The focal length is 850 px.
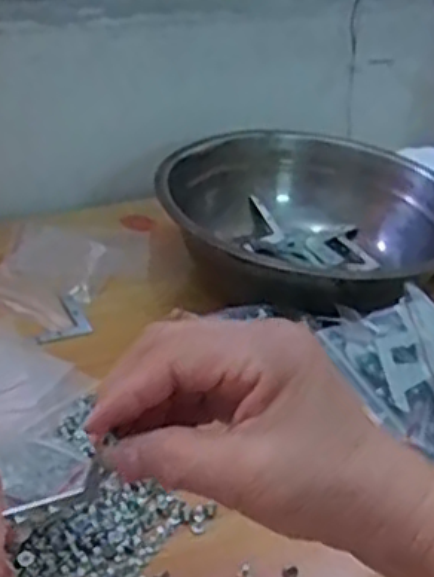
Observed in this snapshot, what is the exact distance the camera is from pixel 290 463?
0.913ft

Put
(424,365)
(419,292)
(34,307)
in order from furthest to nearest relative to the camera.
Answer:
1. (34,307)
2. (419,292)
3. (424,365)

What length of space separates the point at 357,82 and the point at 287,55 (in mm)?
78

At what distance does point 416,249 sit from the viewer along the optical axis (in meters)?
0.62

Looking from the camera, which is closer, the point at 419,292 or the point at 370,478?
the point at 370,478

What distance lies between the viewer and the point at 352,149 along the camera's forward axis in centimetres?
67.1

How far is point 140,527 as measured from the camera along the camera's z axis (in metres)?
0.39

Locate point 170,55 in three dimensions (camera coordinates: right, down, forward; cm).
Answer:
(-3.7, -18.3, 69.5)

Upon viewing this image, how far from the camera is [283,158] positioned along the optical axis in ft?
2.19

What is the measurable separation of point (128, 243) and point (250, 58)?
186 mm

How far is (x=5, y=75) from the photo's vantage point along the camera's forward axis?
2.037 feet

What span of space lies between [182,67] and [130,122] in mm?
62

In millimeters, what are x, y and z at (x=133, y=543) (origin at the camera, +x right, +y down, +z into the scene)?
(-39, 119, 385)

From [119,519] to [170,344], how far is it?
13.8 centimetres

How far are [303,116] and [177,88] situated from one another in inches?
4.77

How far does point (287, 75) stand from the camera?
741mm

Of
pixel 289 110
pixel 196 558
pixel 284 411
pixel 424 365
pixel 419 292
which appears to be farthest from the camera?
pixel 289 110

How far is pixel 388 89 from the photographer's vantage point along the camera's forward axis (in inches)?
31.53

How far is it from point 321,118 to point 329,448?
531mm

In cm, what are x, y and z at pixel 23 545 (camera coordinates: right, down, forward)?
(-8.8, 11.7, 37.5)

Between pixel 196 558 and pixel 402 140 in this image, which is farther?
pixel 402 140

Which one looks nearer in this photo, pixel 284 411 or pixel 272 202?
pixel 284 411

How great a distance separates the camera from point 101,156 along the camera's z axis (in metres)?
0.68
